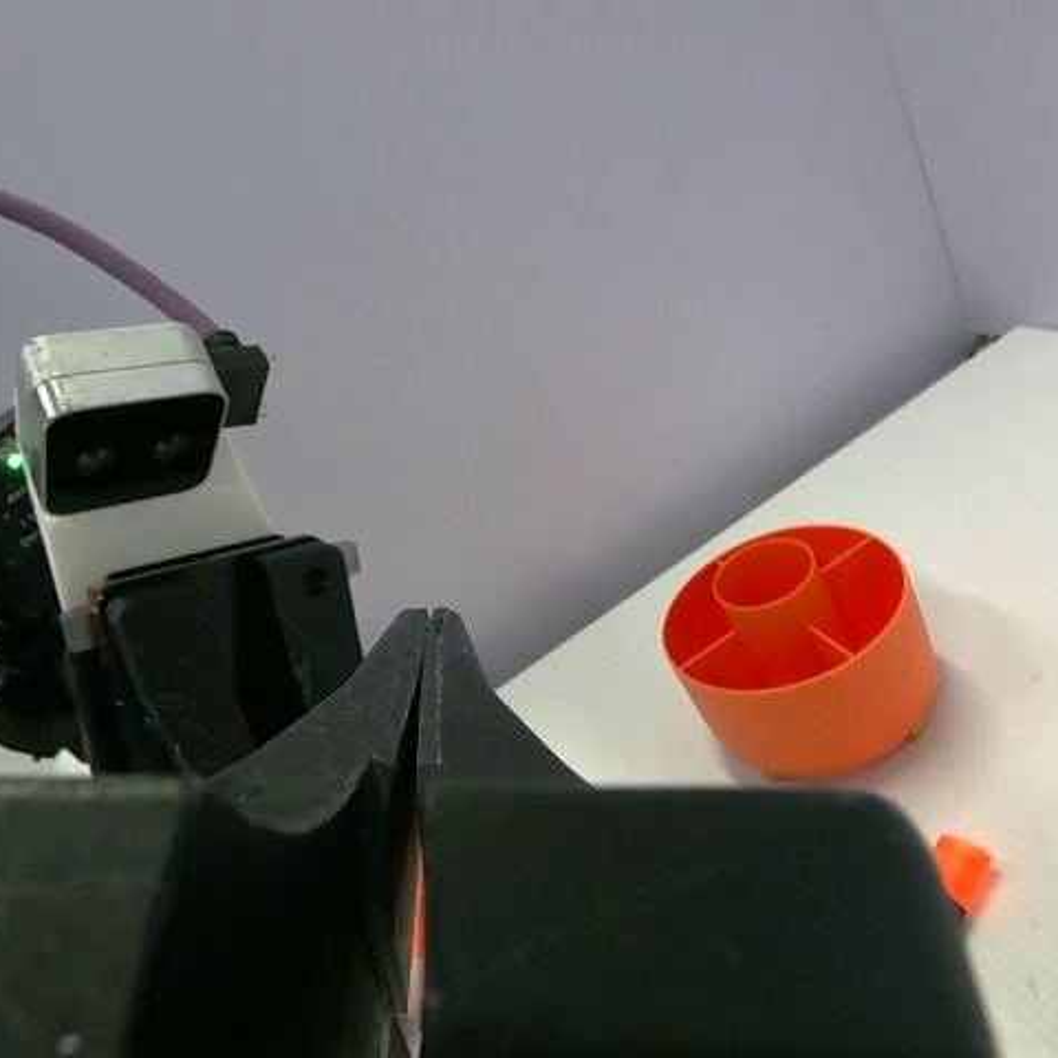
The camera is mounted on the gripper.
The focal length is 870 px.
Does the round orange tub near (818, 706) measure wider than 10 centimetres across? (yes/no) yes
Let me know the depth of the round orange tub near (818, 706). 472 millimetres
